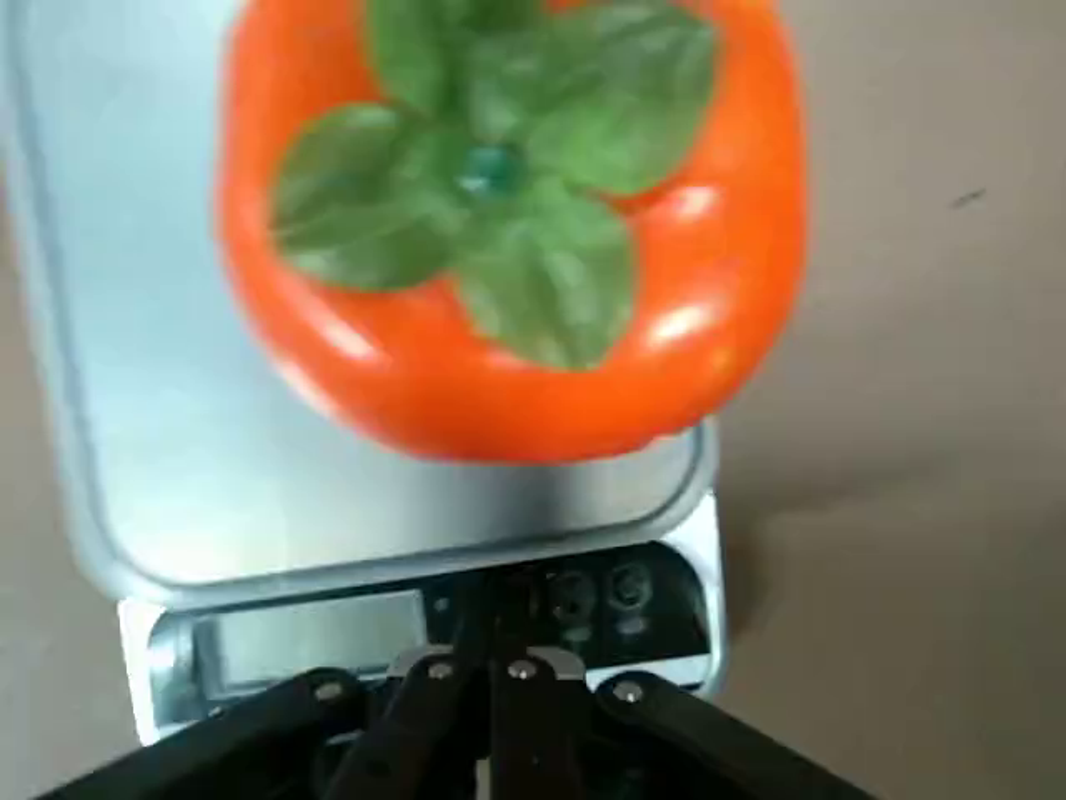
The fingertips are 0.026 m off the table.
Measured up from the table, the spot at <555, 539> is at 0.035 m.
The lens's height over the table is 0.180 m.
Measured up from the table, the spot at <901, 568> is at 0.000 m.
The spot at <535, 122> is 0.105 m above the table.
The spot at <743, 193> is 0.103 m above the table.
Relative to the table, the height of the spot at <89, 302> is 0.036 m.
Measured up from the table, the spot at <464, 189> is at 0.104 m.
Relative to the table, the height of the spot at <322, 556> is 0.035 m.
